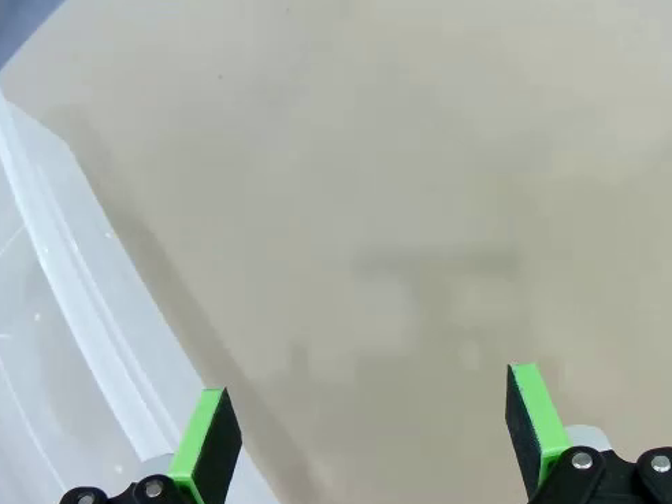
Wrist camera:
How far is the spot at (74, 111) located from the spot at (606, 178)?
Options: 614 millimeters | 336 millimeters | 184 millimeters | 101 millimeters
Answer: 336 millimeters
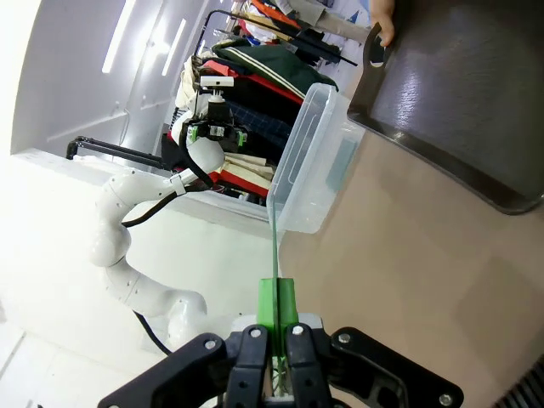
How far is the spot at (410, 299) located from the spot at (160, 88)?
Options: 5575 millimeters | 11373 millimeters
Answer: 5575 millimeters
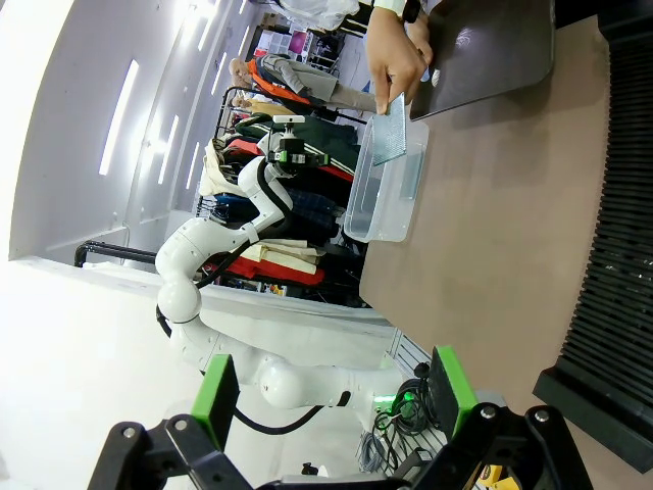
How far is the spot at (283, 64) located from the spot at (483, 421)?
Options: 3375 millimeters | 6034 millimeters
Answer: 3375 millimeters
